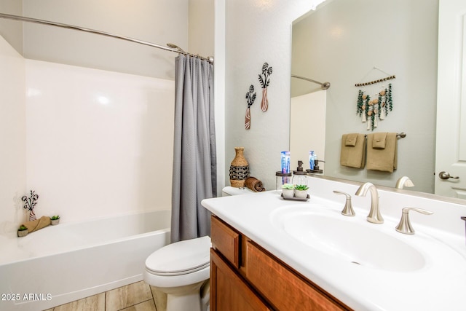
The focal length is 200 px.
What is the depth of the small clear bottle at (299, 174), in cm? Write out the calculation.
Endpoints: (299, 160), (299, 184)
Actual size ≈ 13.9 cm
Size in the image = 184 - 160 = 24 px
Depth = focal length * actual size / size in the image = 200 * 13.9 / 24 = 115.8 cm
